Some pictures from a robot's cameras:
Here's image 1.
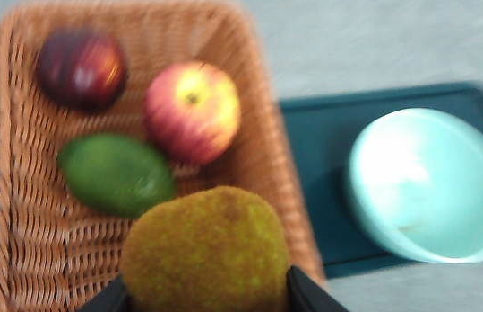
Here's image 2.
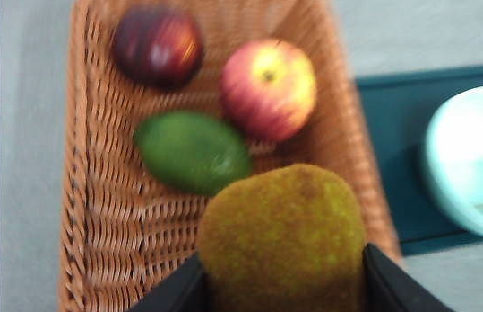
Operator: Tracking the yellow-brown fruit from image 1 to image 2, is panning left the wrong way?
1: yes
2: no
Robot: 1
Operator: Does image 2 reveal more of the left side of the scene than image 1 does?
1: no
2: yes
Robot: 2
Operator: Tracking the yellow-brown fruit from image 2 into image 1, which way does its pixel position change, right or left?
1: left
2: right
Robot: 1
